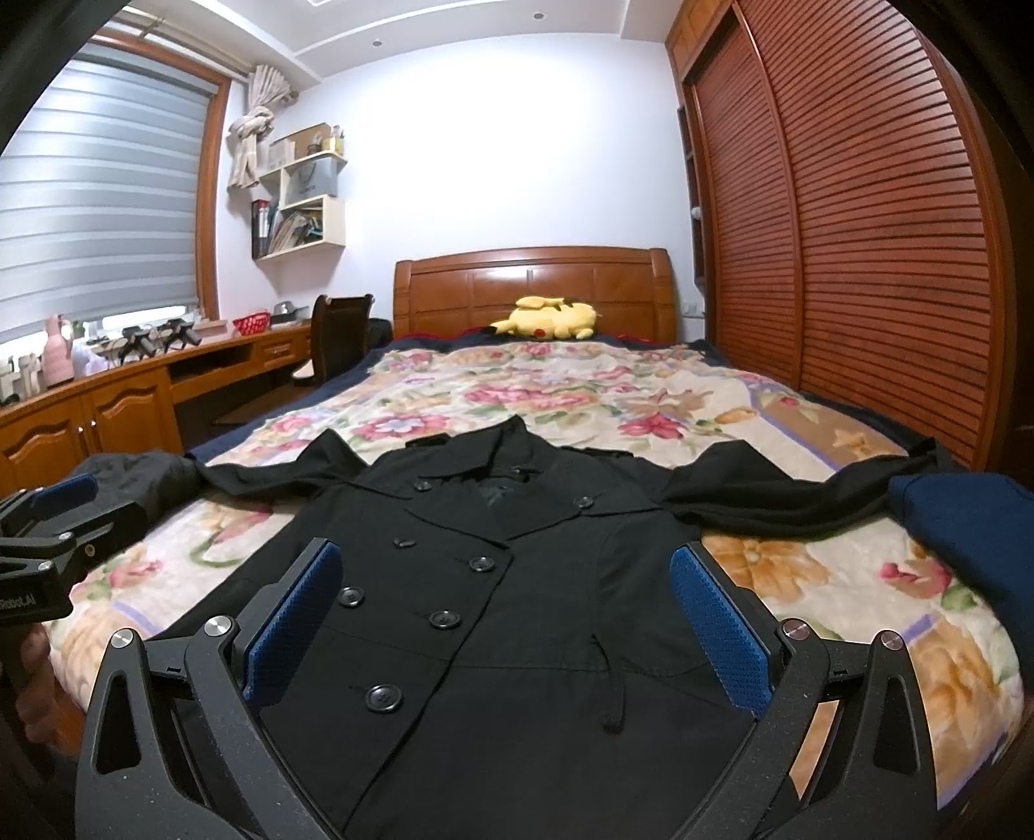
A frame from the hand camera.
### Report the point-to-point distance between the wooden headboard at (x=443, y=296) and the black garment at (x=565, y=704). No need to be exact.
1986 millimeters.

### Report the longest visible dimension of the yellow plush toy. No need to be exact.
378 millimeters.

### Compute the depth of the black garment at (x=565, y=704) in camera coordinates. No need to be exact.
190 millimeters.

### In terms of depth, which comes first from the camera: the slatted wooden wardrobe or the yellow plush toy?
The slatted wooden wardrobe.

